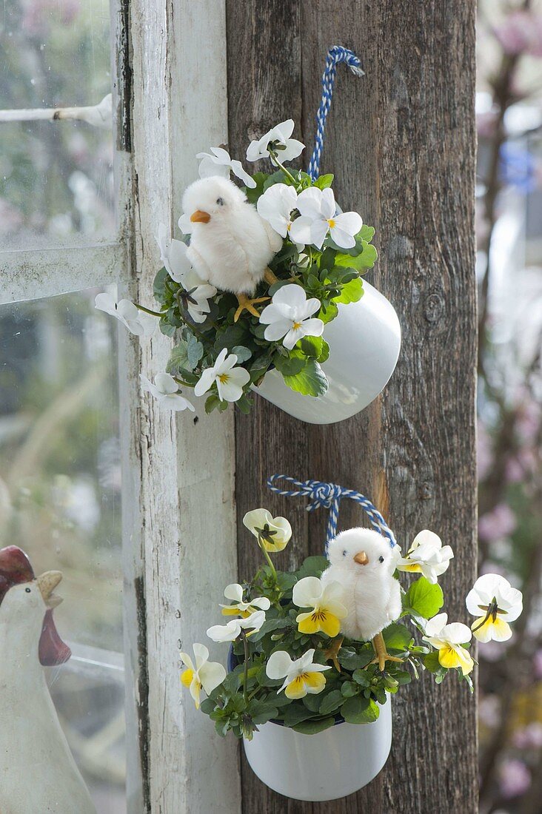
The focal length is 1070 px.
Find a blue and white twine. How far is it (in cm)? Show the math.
Pixel: (326, 98)
Edge pixels: (309, 174), (341, 46)
Size in pixels = √((341 - 309)² + (174 - 46)²) = 132 px
Actual size ≈ 8.3 cm
Depth = focal length · actual size / size in pixels = 1070 · 8.3 / 132 = 67.3 cm
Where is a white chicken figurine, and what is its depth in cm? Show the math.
Pixel: (229, 239)
Edge pixels: (202, 179), (258, 316)
Size in pixels = √((258 - 202)² + (316 - 179)²) = 148 px
Actual size ≈ 7.8 cm
Depth = focal length · actual size / size in pixels = 1070 · 7.8 / 148 = 56.4 cm
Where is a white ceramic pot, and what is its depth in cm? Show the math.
Pixel: (347, 362)
Edge pixels: (297, 417), (395, 310)
Size in pixels = √((395 - 297)² + (417 - 310)²) = 145 px
Actual size ≈ 8.4 cm
Depth = focal length · actual size / size in pixels = 1070 · 8.4 / 145 = 62.0 cm
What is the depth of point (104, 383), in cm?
67.0
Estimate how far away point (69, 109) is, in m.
0.621
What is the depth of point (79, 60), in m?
0.626
